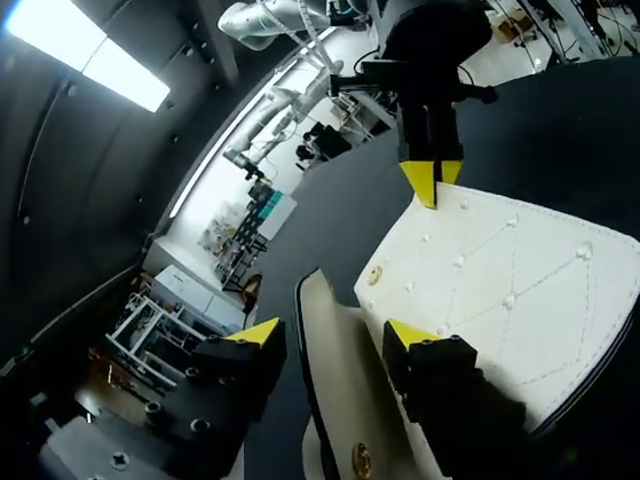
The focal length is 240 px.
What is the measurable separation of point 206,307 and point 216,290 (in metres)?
0.84

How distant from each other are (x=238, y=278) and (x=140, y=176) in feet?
11.17

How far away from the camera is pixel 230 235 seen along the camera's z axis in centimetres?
583.1

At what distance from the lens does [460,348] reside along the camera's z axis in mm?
69

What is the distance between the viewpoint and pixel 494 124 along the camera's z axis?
0.770ft

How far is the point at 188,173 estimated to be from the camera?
4.95 meters

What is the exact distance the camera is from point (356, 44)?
4.65 meters

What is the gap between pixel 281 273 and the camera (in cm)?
76.8

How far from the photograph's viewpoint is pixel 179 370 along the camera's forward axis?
8.848ft

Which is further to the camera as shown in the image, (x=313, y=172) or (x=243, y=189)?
(x=243, y=189)

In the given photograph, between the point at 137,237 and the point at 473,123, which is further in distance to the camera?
the point at 137,237

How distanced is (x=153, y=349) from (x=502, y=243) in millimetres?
4026

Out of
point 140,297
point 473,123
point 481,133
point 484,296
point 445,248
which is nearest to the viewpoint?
point 484,296

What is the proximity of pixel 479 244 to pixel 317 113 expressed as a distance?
5808 mm

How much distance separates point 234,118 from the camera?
16.117 ft

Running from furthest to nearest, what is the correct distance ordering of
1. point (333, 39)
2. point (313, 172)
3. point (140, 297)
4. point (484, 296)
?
point (333, 39)
point (140, 297)
point (313, 172)
point (484, 296)

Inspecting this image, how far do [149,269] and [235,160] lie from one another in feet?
16.84

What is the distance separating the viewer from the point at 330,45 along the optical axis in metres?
4.62

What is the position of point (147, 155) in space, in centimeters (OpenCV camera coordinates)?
(-361.6, -172.6, 386.5)

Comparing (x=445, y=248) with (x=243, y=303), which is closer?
(x=445, y=248)

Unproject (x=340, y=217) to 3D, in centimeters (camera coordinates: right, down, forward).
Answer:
(4.9, -5.4, 57.1)

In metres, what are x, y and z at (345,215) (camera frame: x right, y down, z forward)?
(0.057, -0.055, 0.549)

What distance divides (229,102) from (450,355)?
242.54 inches
